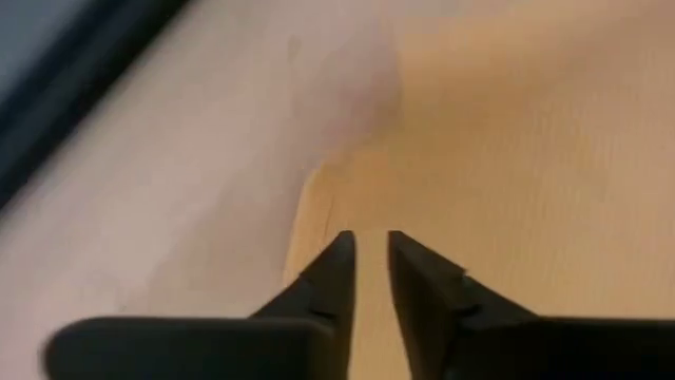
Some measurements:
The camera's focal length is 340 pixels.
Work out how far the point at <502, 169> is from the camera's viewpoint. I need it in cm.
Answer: 15.6
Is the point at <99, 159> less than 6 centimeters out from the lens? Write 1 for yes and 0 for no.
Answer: 0
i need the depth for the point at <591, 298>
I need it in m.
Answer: 0.156
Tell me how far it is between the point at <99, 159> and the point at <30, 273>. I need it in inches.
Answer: 2.3
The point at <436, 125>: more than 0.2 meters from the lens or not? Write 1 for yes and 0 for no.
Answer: 0
